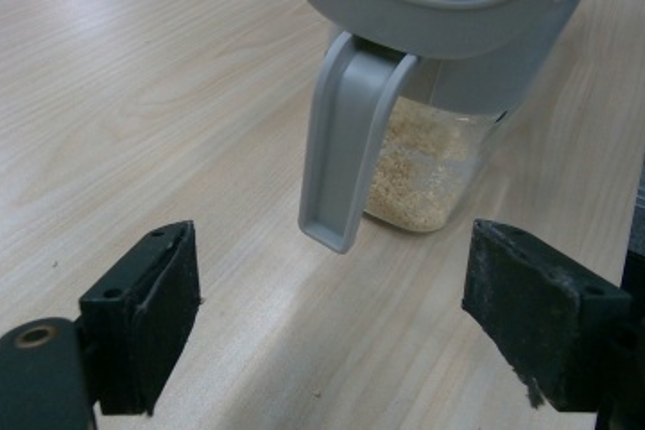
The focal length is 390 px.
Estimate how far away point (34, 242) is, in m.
0.167
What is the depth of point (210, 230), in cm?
17.6
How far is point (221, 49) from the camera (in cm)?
27.5
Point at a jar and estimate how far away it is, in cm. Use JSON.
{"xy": [432, 146], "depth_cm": 14.0}
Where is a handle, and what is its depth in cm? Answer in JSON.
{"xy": [364, 76], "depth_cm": 10.5}
